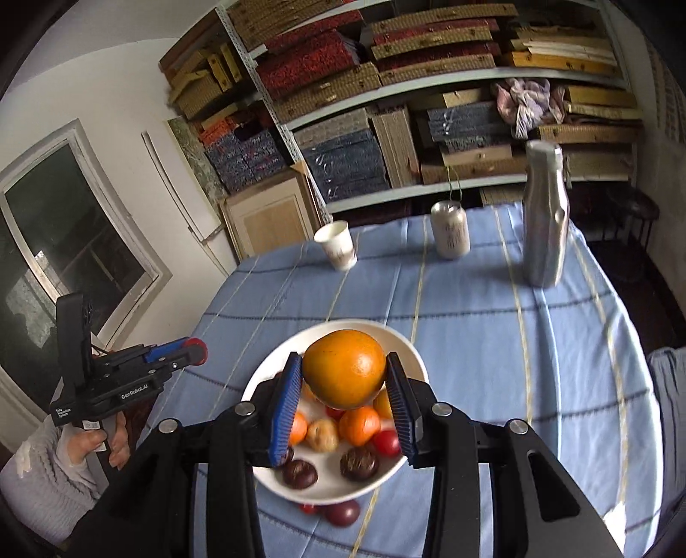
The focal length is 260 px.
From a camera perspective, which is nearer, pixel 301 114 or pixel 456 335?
pixel 456 335

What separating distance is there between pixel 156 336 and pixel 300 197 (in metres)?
1.072

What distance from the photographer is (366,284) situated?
19.20 inches

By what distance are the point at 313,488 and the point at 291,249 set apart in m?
0.587

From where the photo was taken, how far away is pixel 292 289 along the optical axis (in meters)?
0.567

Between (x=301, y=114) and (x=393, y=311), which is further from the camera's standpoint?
(x=301, y=114)

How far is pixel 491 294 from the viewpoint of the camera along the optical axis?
357 mm

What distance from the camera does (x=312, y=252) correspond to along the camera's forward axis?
2.125ft

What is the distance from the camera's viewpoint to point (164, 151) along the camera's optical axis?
1121mm

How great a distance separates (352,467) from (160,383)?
19.8 cm

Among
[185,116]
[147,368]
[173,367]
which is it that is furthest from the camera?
[185,116]

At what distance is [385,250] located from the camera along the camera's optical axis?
0.545 metres

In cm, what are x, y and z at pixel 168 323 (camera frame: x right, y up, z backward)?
(-96.5, -16.8, -120.6)

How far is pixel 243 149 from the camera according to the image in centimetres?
133.3

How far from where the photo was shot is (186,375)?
0.476m

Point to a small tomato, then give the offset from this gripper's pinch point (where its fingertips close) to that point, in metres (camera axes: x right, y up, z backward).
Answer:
(308, 508), offset (-0.041, -0.196, -0.083)

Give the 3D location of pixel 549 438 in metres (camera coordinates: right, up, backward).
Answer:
(0.213, -0.152, -0.181)

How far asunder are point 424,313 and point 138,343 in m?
1.353

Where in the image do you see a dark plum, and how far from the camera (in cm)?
(341, 512), 19.5 cm
